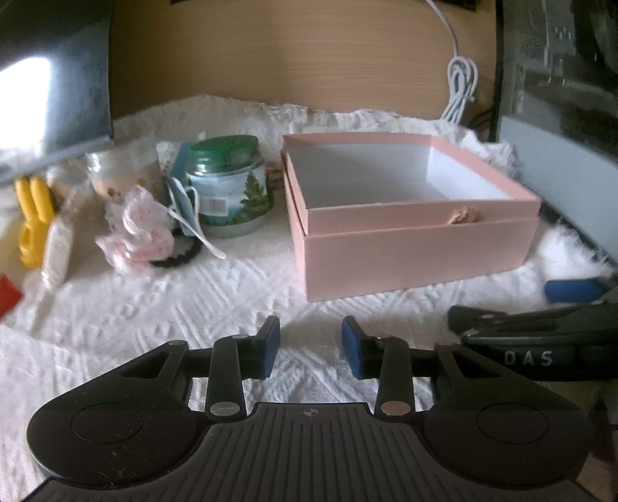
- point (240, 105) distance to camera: 14.3 inches
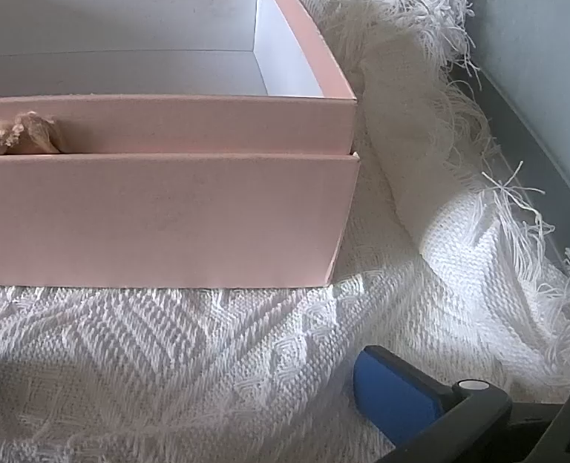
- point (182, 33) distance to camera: 11.8 inches
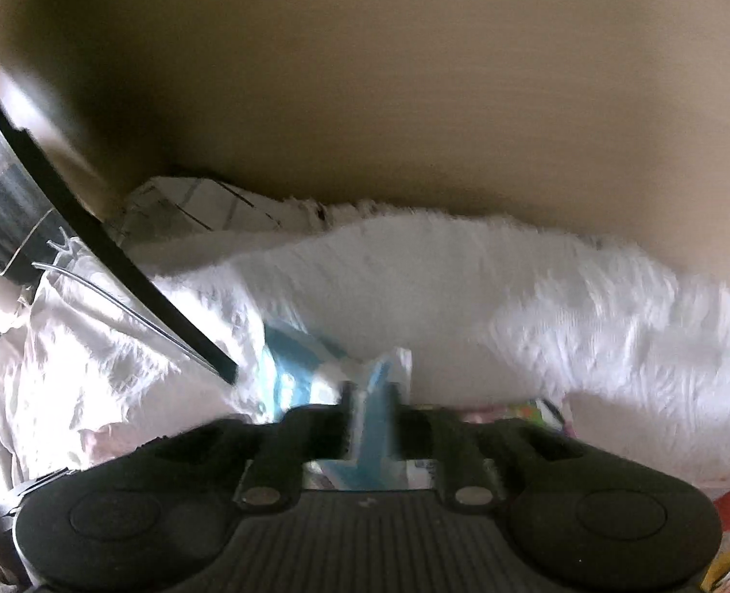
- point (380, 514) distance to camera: 2.1 inches
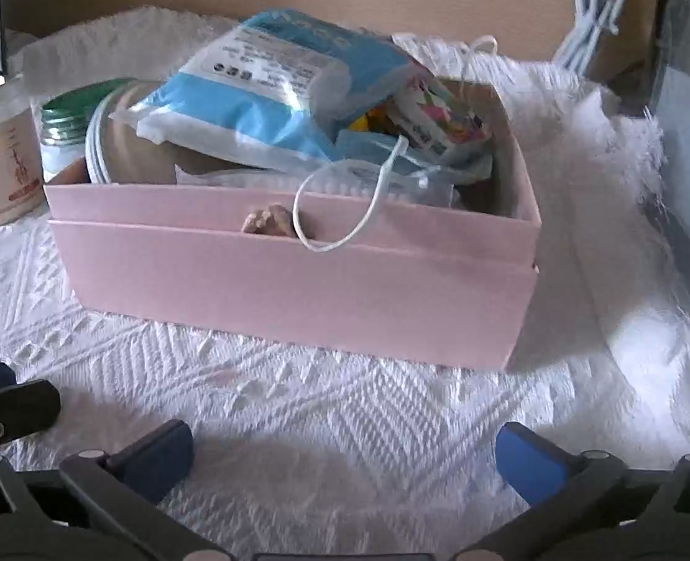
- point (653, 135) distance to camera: 8.9 inches
